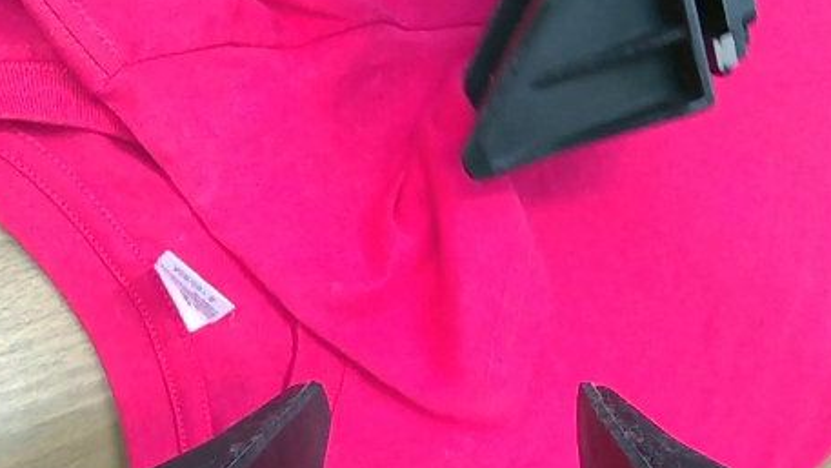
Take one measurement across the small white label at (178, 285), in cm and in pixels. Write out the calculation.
True size ≈ 2.7 cm
Edges: (156, 263), (215, 322)
Size in the image = √((215 − 156)² + (322 − 263)²) = 83 px
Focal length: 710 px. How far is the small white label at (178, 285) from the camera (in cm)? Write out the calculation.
Distance from the camera = focal length × true size / size in the image = 710 × 2.7 / 83 = 23.1 cm
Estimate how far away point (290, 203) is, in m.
0.258
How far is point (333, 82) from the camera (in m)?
0.270
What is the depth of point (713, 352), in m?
0.371
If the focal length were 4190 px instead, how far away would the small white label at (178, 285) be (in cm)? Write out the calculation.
Distance from the camera = focal length × true size / size in the image = 4190 × 2.7 / 83 = 136.3 cm
